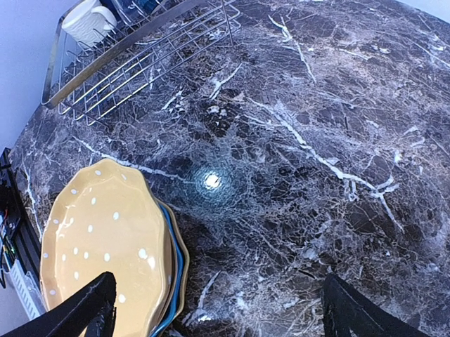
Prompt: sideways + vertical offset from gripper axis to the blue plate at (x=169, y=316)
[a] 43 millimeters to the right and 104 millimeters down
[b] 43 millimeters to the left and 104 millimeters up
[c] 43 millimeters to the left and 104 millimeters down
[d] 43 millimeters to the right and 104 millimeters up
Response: c

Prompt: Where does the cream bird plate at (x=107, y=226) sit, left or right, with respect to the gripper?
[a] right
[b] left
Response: b

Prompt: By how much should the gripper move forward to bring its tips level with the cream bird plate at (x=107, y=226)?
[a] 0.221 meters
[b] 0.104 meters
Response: b

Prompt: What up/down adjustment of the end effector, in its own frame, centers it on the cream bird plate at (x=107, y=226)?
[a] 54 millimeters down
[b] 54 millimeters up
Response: a

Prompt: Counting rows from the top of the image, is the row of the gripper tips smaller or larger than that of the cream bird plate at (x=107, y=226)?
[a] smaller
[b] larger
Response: b

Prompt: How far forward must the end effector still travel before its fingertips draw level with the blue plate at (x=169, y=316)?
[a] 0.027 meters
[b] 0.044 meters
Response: b

